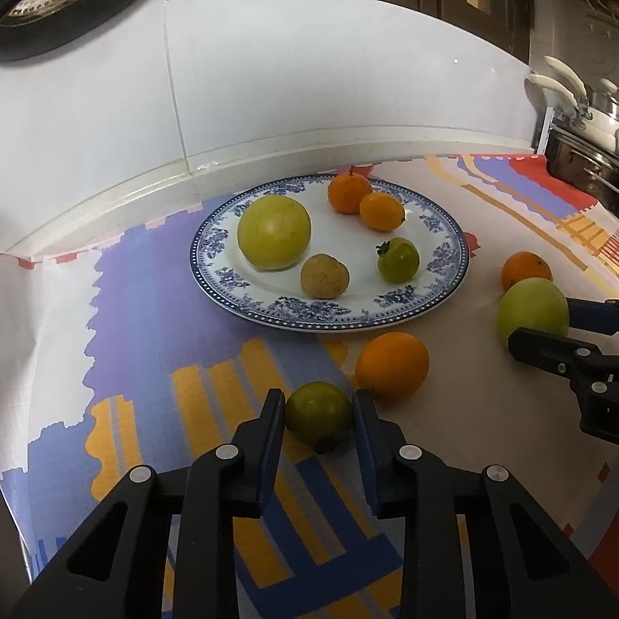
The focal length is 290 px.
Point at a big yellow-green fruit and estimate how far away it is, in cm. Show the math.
Location: (274, 226)
Endpoints: (237, 232), (311, 232)
Apparent span = 311 - 237 = 74 px
True span ≈ 4.8 cm
Depth = focal length · true span / apparent span = 290 · 4.8 / 74 = 18.8 cm
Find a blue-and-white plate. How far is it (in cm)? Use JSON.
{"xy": [269, 297], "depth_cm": 17.1}
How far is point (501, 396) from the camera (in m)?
0.132
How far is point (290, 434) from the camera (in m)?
0.126
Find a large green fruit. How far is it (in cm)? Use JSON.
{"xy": [534, 304], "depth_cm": 12.5}
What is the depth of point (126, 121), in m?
0.179
